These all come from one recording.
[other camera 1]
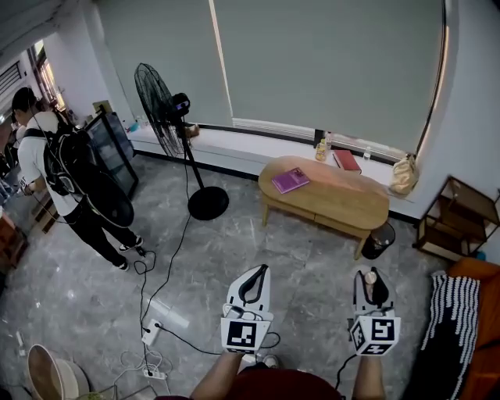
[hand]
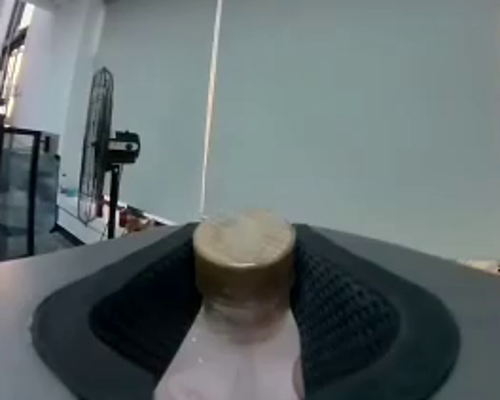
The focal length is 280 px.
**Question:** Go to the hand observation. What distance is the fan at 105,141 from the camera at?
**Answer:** approximately 1.2 m

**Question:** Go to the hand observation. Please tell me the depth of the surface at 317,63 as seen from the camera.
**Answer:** approximately 1.4 m

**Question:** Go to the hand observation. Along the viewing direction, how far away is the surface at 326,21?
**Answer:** approximately 1.3 m

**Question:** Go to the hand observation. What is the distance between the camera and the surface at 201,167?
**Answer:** approximately 1.9 m

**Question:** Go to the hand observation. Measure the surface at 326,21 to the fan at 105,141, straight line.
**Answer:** approximately 1.3 m

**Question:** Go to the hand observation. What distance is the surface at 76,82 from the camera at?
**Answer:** approximately 2.5 m

